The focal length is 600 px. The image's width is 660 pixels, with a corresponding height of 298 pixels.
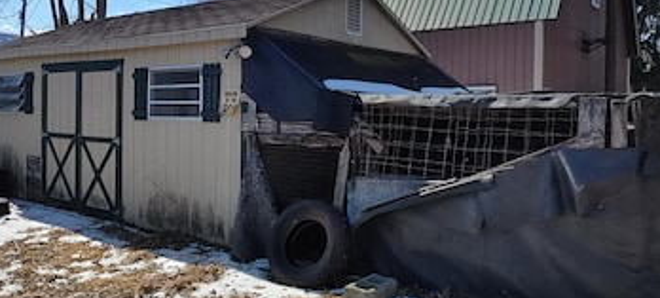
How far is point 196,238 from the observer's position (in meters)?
6.62

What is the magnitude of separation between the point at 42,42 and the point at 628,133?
831cm

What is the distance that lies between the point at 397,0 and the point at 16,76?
27.4ft

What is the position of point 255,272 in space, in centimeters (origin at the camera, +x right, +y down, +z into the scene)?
(-69, 112, 549)

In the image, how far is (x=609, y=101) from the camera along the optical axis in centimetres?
411

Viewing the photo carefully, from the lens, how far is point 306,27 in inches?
270

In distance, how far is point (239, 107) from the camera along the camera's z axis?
6.02 m

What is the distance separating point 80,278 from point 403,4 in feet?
34.0

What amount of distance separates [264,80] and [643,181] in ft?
11.3

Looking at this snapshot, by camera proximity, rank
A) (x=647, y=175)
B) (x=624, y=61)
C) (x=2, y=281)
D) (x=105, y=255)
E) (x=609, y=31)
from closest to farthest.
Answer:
1. (x=647, y=175)
2. (x=2, y=281)
3. (x=105, y=255)
4. (x=609, y=31)
5. (x=624, y=61)

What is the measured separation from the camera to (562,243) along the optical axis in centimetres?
415

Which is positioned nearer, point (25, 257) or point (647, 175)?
point (647, 175)

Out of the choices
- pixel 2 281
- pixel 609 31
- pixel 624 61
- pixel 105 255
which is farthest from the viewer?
pixel 624 61

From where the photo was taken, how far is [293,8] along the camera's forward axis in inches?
256

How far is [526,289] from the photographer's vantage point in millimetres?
4355

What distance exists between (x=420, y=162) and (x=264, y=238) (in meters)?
1.76

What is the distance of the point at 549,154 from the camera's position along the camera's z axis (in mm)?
4218

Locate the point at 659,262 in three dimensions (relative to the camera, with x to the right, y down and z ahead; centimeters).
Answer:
(220, 76, 408)

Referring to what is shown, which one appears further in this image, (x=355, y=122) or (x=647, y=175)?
(x=355, y=122)

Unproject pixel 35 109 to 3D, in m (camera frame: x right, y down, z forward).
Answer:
(-4.41, -0.60, 8.77)

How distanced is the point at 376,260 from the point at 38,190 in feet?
19.3

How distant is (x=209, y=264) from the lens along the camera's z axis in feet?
18.6
